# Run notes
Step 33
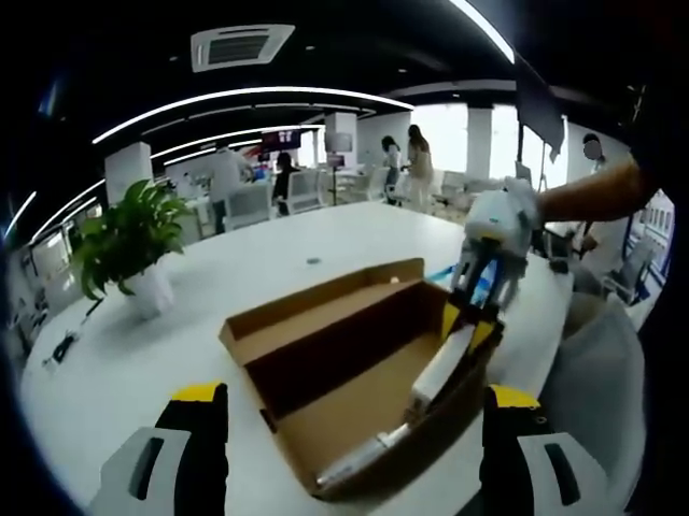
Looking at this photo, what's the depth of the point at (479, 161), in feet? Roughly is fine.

About 12ft.

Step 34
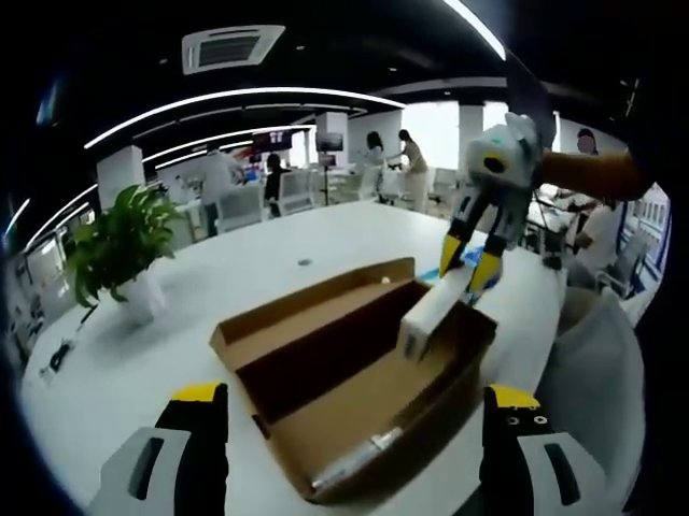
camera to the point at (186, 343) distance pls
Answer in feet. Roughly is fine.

Close to 1ft.

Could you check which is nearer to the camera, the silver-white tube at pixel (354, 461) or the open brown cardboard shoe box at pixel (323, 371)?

Looks like the silver-white tube.

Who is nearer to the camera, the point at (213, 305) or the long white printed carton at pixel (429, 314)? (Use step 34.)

Should be the long white printed carton at pixel (429, 314).

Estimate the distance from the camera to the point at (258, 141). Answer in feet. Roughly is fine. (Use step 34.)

I'd estimate 8ft.

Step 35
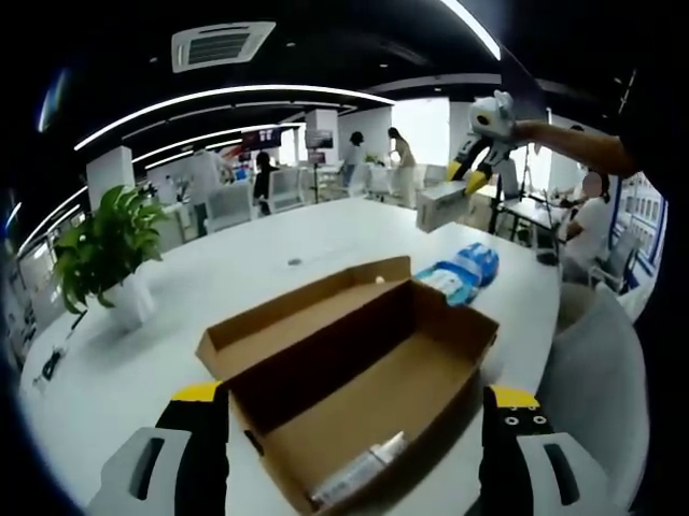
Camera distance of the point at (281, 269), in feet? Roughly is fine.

Looks like 2ft.

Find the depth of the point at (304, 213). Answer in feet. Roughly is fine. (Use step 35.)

The camera is 3ft from the point at (304, 213).

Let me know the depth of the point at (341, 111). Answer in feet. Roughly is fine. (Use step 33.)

Maybe 15ft.

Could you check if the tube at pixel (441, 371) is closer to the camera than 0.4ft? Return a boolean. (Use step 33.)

false

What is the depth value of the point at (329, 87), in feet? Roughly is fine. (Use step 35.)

Looks like 11ft.

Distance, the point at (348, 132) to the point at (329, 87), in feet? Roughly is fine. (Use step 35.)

That's roughly 7ft.

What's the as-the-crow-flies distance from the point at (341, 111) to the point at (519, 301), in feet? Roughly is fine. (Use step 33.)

I get 20ft.

